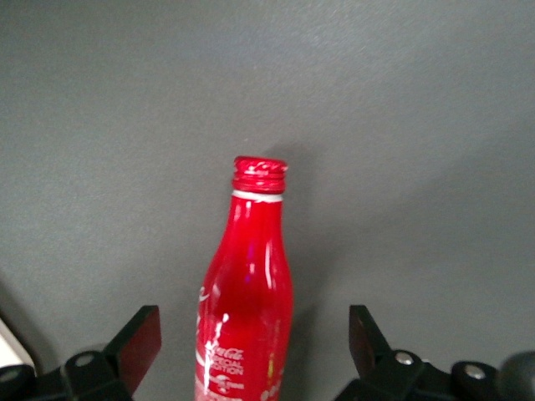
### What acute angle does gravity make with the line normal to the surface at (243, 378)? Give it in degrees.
~4 degrees

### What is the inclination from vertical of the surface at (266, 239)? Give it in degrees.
~63 degrees

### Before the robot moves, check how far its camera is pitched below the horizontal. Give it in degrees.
~82 degrees

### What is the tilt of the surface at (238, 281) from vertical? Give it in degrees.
~72 degrees

